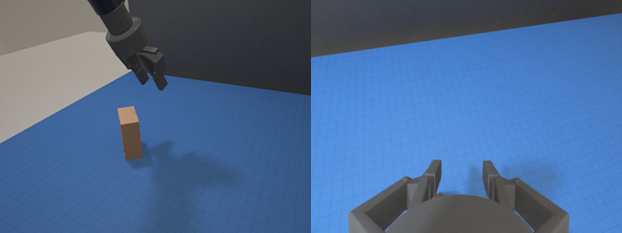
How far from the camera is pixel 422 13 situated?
0.41 m

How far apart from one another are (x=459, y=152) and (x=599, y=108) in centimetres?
38.9

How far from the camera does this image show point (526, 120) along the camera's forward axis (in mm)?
351

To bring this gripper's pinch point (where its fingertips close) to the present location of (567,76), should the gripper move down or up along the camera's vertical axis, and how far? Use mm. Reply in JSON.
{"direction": "up", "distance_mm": 176}

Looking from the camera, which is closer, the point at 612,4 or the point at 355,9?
the point at 355,9

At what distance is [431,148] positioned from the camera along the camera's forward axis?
30.9 centimetres

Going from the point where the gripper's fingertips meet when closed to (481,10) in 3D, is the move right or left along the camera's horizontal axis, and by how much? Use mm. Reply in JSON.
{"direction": "right", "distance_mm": 54}

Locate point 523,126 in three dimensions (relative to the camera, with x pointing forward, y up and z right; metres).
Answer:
(0.343, -0.024, 0.138)

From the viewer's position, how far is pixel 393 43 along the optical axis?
1.537 ft

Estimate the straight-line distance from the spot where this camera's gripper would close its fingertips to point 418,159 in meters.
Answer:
0.17

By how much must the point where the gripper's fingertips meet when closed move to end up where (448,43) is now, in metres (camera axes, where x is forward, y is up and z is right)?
(0.289, 0.289, -0.053)

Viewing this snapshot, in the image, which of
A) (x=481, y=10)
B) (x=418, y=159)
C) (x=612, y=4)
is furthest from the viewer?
(x=612, y=4)

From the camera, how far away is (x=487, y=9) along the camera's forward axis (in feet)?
1.50

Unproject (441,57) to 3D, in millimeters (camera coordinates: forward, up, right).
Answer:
(423, 176, -75)

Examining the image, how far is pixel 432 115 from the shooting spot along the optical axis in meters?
0.34

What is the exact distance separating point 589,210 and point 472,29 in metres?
0.58

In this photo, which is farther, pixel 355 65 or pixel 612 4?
pixel 612 4

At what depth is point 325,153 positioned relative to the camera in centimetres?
29.4

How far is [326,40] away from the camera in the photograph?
1.342 ft

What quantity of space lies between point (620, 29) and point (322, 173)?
99.5 cm

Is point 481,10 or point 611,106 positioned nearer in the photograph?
point 611,106

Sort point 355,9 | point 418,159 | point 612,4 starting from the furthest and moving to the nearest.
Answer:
point 612,4 > point 355,9 > point 418,159

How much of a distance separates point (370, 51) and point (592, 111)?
0.64 metres

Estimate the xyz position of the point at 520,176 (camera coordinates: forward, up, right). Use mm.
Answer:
(295, -126, 114)

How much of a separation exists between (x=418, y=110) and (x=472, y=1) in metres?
0.36

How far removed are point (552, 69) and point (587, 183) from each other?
12.22 inches

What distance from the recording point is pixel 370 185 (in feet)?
0.90
